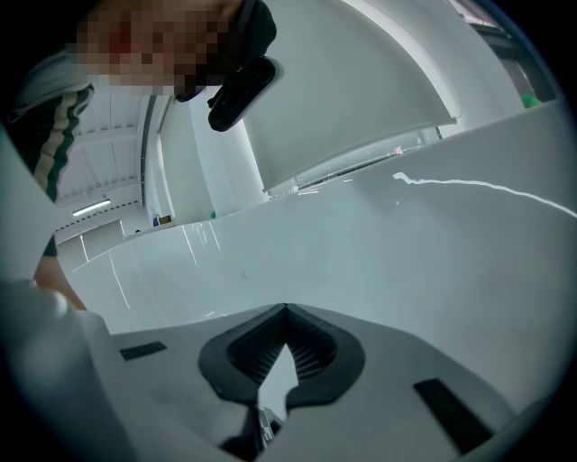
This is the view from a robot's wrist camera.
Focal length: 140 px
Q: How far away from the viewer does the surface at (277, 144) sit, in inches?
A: 19.4 in.
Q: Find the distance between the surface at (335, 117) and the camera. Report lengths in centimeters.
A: That's 35.3 cm.
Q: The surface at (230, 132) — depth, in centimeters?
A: Estimated at 47.1 cm.
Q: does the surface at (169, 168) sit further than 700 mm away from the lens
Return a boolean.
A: True
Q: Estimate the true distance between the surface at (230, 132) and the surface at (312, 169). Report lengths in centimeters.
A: Straight line: 38.8 cm.
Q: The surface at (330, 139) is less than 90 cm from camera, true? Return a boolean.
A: True
